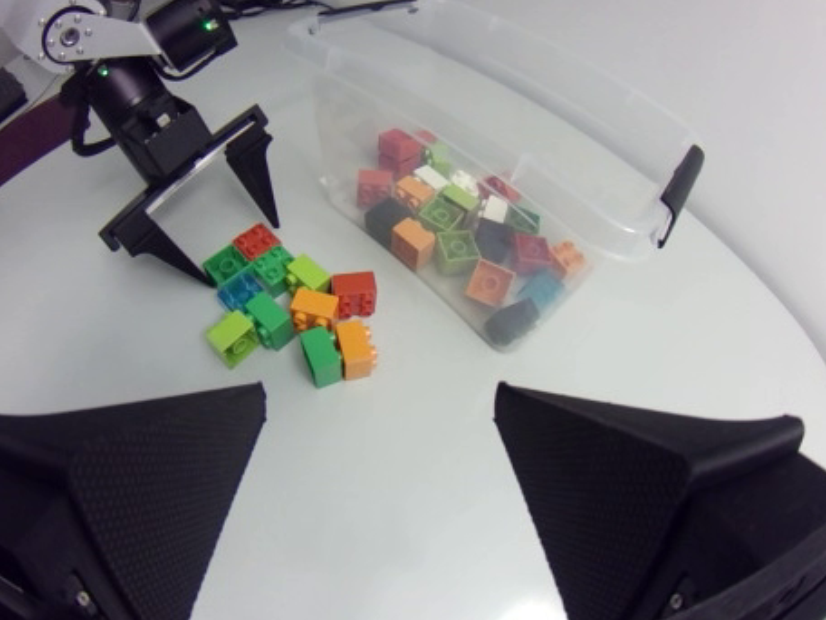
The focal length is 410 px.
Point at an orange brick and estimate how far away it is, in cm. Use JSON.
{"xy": [412, 242], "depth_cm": 32.1}
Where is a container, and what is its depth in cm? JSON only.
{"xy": [508, 165], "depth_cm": 18.1}
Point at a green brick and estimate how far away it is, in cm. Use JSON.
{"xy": [230, 334], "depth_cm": 27.2}
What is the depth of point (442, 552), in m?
0.226
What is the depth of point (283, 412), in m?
0.275
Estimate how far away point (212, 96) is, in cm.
51.2
